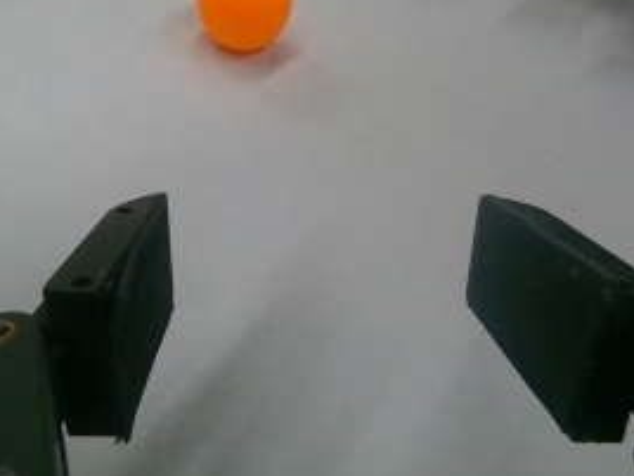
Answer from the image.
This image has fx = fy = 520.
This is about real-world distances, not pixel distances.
Operator: Kindly provide the distance between the spot at (599, 325) and the spot at (138, 327).
Robot: 6.6 centimetres
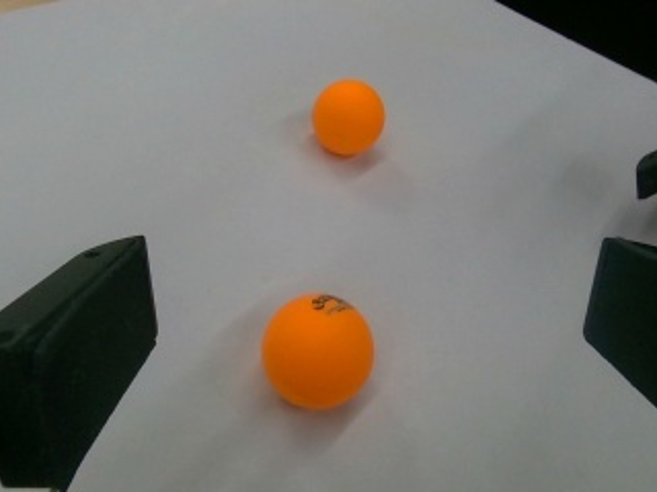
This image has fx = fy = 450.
Operator: Kindly provide the distance between the spot at (538, 406) and the spot at (598, 117).
Robot: 25.5 centimetres
